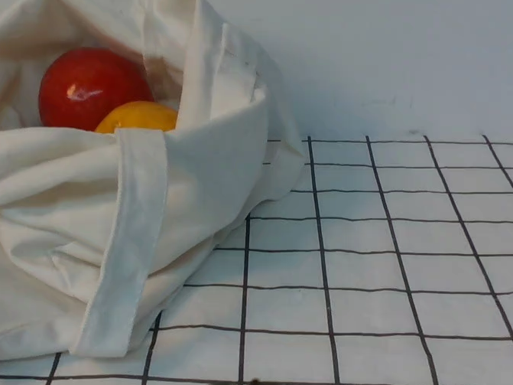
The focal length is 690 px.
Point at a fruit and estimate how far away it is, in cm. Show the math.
Location: (93, 80)
Opposite edges: (39, 110), (135, 63)
Size in pixels = √((135 − 39)² + (110 − 63)²) = 107 px
Physical size ≈ 7.7 cm
Depth = focal length × physical size ÷ size in pixels = 690 × 7.7 ÷ 107 = 49.7 cm
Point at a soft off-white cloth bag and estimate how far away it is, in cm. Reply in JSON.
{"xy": [113, 209], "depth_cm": 38.4}
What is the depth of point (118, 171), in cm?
36.9
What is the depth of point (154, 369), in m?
0.37
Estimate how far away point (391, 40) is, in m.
0.56
